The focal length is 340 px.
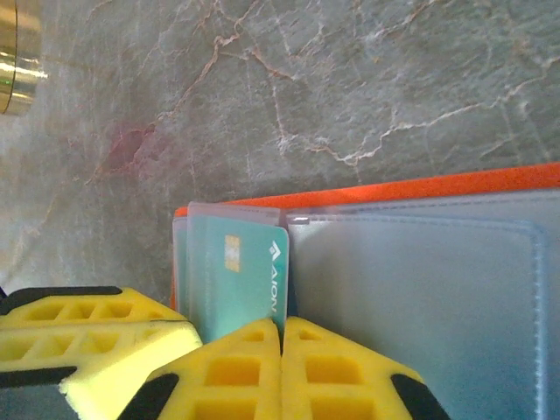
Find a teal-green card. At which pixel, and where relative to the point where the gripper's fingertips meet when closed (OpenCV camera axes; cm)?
[232, 280], offset (-1.6, -1.2, 1.3)

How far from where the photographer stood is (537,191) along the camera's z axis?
0.209 ft

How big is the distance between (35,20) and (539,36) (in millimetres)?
376

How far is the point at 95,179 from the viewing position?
0.214 m

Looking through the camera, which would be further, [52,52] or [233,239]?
[52,52]

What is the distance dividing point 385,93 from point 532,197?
0.041 m

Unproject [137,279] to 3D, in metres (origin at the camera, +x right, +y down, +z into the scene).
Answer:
(-0.076, 0.038, 0.178)

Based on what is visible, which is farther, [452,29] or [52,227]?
[52,227]

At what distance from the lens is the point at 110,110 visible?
0.197 metres

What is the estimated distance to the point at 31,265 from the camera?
324 mm

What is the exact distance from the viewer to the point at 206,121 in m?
0.136

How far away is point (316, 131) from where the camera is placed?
101 mm

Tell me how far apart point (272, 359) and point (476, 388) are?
0.042m

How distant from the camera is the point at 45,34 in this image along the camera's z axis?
0.278m

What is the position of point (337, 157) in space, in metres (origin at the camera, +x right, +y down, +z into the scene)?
(0.015, -0.014, 0.096)

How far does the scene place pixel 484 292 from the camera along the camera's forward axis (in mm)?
67

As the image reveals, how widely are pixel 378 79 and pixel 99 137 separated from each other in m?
0.183
